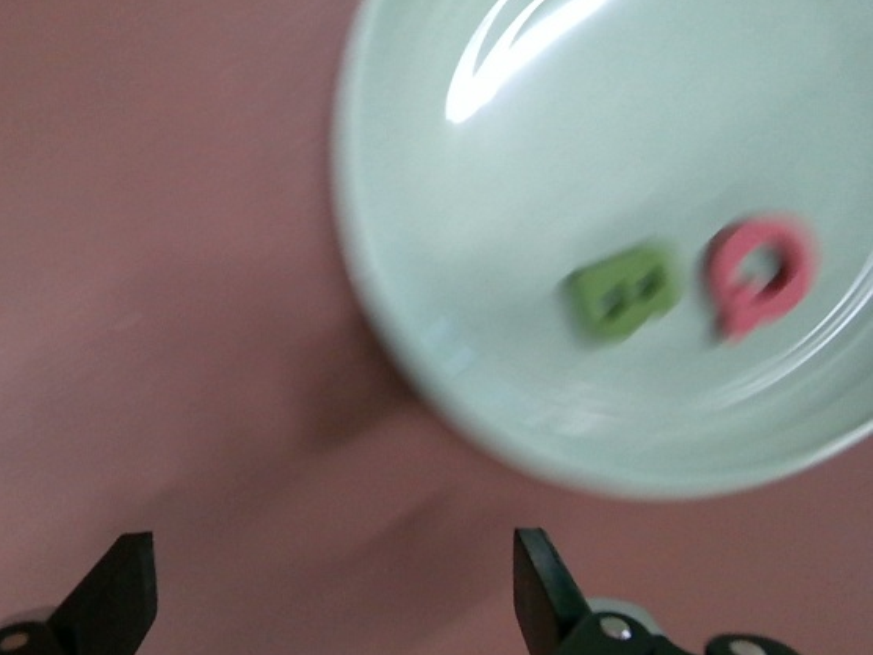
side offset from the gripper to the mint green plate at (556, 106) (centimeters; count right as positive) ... 6.5
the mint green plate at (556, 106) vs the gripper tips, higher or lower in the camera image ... higher
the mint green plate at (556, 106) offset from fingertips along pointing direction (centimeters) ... 2.9
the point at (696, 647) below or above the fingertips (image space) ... below
